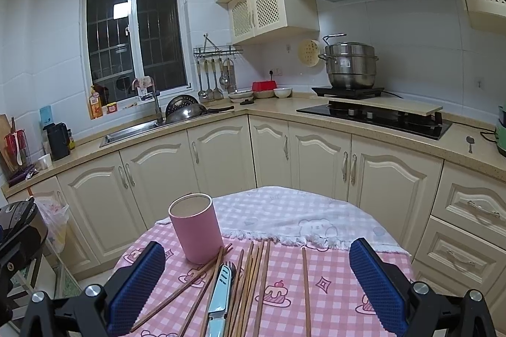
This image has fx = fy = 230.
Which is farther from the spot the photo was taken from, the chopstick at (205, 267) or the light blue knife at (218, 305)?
The chopstick.
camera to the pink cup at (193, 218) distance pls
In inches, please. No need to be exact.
Approximately 14 inches.
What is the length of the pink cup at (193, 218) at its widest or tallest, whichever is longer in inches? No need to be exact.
Approximately 5 inches.
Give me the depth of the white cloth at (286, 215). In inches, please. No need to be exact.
Approximately 20 inches.
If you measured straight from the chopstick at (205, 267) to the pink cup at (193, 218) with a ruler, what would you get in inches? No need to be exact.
Approximately 4 inches.
